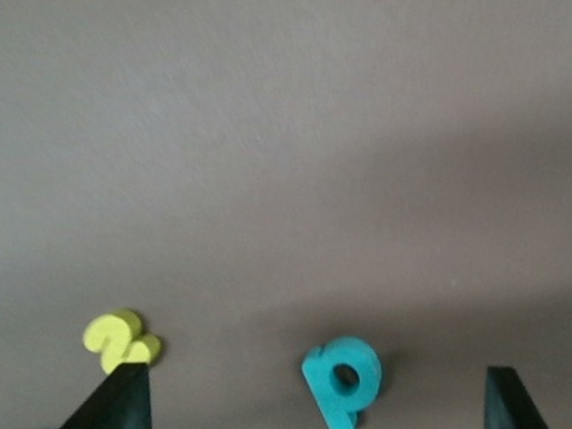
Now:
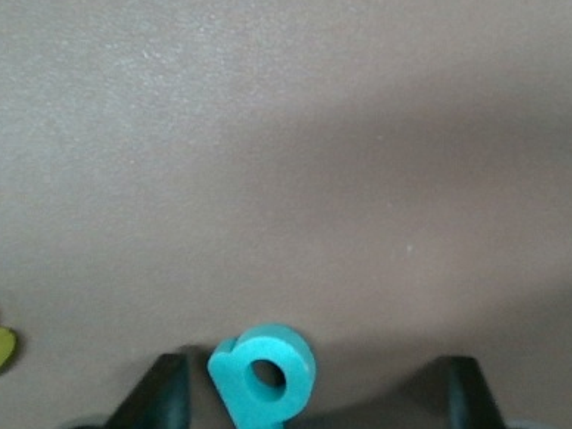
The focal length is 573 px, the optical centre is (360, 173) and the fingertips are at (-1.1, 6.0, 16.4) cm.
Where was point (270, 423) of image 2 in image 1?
[347, 413]
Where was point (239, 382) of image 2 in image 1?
[324, 381]
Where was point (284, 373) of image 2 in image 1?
[359, 374]
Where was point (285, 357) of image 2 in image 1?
[359, 362]
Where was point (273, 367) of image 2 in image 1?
[350, 370]
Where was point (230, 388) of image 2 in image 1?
[318, 385]
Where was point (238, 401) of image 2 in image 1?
[324, 395]
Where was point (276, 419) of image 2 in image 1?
[351, 409]
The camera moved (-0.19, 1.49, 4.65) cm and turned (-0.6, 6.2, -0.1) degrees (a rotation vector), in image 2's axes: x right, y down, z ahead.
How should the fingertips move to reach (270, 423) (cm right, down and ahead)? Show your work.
In image 1: (347, 413)
Lens distortion: small
With the camera's turn undone = (347, 413) rotated by (0.6, -6.2, 0.1) degrees = (284, 408)
Shift in y = 408 - 423 = -15 px
Pixels from centre = 408 - 173 = 235 px
Depth = (focal length * move down - pixels from centre * move ahead) / shift = (573 * 1.49 - 235 * 4.65) / (-15) = (853.77 - 1092.75) / (-15) = -238.98 / (-15) = 15.9 cm
Right of the camera = (x - centre x) * depth / focal length = (270 - 360) * 15.9 / 573 = -2.5 cm
Down from the camera = (y - centre y) * depth / focal length = (423 - 173) * 15.9 / 573 = 6.9 cm
Offset = (right, down, depth) - fingertips = (-2.5, 6.9, 15.9) - (-1.1, 6.0, 16.4) = (-1.4, 0.9, -0.5) cm
Is that point where the fingertips would close? yes
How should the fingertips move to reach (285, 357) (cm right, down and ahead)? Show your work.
In image 1: (359, 362)
Lens distortion: small
With the camera's turn undone = (359, 362) rotated by (0.6, -6.2, 0.1) degrees = (297, 356)
Shift in x = 297 - 285 = 12 px
Pixels from centre = 297 - 360 = -63 px
Depth = (focal length * move right - pixels from centre * move ahead) / shift = (573 * (-0.19) - (-63) * 4.65) / 12 = (-108.87 - (-292.95)) / 12 = 184.08 / 12 = 15.3 cm
Right of the camera = (x - centre x) * depth / focal length = (285 - 360) * 15.3 / 573 = -2.0 cm
Down from the camera = (y - centre y) * depth / focal length = (357 - 173) * 15.3 / 573 = 4.9 cm
Offset = (right, down, depth) - fingertips = (-2.0, 4.9, 15.3) - (-1.1, 6.0, 16.4) = (-0.9, -1.1, -1.1) cm
Is that point where the fingertips would close? maybe
